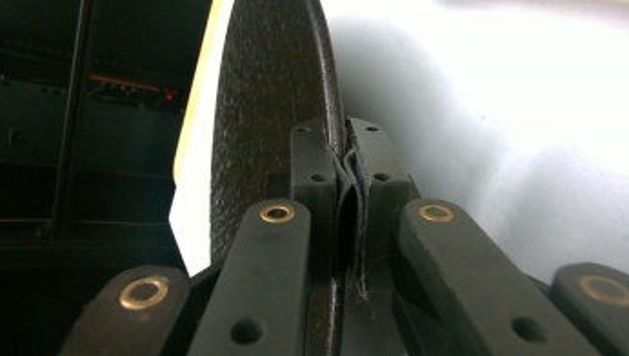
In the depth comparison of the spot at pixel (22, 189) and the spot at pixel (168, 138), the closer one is the spot at pixel (22, 189).
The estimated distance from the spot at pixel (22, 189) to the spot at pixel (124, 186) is 25 centimeters.
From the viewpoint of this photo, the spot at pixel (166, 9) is 141 centimeters away.
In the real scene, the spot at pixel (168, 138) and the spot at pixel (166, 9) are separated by 55 centimeters, point to point.
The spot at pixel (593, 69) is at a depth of 9 centimeters.
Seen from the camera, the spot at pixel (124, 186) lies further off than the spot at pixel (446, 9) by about 97 centimeters.
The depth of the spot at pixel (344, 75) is 18 centimeters.
